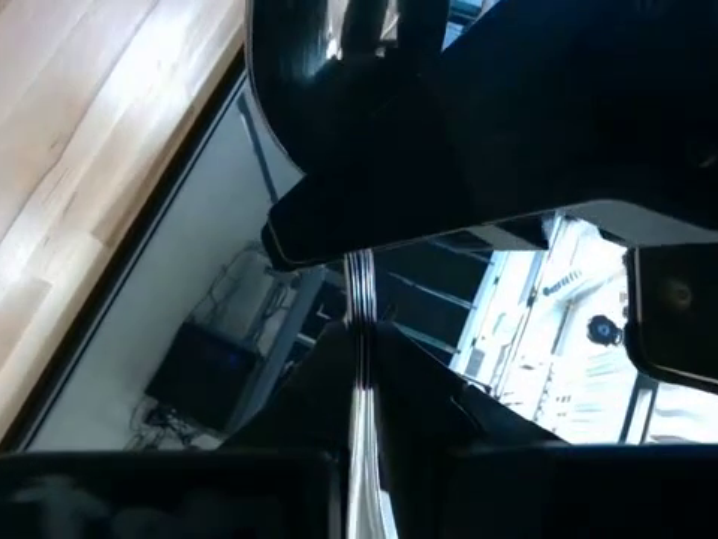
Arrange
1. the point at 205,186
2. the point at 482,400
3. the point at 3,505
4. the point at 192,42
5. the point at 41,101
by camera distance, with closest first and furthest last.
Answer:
1. the point at 3,505
2. the point at 482,400
3. the point at 41,101
4. the point at 192,42
5. the point at 205,186

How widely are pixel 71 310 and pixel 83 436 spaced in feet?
6.990

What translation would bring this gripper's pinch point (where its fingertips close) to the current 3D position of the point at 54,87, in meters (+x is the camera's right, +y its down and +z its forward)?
(-0.218, -0.147, 0.219)

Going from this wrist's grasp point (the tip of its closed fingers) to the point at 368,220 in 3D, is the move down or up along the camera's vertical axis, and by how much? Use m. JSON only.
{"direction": "up", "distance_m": 0.027}

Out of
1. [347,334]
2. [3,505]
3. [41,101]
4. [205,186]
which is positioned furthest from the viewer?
[205,186]

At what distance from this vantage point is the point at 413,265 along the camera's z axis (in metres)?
4.700

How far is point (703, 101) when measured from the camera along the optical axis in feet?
0.250

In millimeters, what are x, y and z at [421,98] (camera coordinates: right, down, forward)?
(11, -30, 86)

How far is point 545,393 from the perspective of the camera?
4.122 meters

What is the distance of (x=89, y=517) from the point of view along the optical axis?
0.109ft

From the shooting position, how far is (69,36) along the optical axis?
12.78 inches

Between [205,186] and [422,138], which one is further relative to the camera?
[205,186]

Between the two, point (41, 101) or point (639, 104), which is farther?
point (41, 101)

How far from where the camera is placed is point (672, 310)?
14.1cm

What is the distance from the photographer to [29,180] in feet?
1.108

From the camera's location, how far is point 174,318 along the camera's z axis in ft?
8.554

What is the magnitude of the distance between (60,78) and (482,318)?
4328 millimetres

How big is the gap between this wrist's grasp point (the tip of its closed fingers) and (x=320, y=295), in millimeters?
3163

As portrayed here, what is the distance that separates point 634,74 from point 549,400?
4.386 m

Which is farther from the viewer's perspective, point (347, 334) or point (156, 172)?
point (156, 172)

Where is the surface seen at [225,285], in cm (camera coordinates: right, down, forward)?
(-87.1, 10.2, 312.0)

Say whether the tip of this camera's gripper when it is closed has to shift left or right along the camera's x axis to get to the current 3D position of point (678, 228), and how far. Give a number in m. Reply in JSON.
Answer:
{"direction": "right", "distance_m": 0.052}

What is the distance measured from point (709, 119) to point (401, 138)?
4.7 centimetres

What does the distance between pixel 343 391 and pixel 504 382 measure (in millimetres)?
4490

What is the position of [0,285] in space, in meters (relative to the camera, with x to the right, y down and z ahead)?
(-0.271, 0.012, 0.348)

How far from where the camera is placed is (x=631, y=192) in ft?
0.275

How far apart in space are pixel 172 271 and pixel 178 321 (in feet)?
1.320
